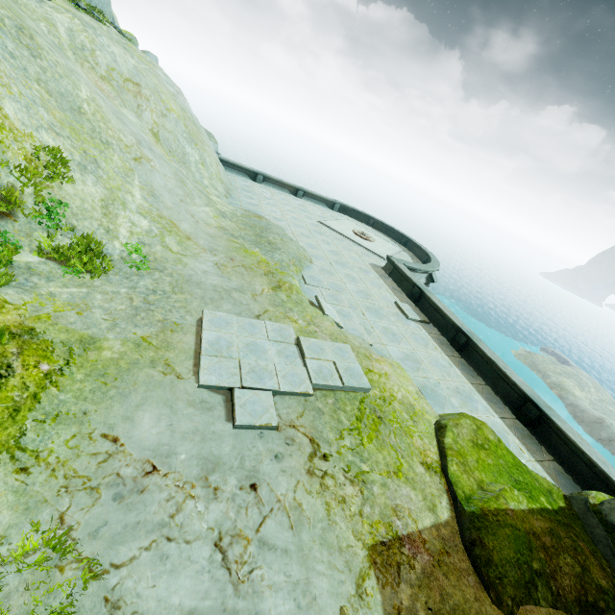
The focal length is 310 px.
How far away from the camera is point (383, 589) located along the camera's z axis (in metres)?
4.21

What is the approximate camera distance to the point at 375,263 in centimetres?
1942

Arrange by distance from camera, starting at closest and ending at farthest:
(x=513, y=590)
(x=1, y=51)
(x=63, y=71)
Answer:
(x=513, y=590), (x=1, y=51), (x=63, y=71)

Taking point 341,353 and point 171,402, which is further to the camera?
point 341,353

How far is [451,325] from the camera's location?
45.2 feet

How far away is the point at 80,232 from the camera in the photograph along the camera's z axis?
297 inches

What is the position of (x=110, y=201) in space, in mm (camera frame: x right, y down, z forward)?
(-5512, -2978, 8625)

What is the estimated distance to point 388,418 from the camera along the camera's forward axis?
709 centimetres

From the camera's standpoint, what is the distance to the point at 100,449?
4293 millimetres

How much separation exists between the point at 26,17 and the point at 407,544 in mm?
17643

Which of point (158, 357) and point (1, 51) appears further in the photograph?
point (1, 51)

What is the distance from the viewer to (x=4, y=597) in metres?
2.86

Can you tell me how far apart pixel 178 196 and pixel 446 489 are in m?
12.6

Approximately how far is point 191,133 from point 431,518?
803 inches

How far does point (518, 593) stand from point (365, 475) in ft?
9.13

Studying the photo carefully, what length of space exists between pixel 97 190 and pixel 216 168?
11663 mm

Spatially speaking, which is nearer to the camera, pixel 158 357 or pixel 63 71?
pixel 158 357

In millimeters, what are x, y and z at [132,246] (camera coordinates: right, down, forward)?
(-4683, -1629, 8211)

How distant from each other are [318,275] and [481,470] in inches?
364

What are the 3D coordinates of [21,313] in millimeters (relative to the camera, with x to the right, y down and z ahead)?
(-4739, 104, 5098)

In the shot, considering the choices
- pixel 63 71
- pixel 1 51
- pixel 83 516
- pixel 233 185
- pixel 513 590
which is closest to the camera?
pixel 83 516

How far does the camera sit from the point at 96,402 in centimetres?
476

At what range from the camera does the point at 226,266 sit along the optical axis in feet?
33.2
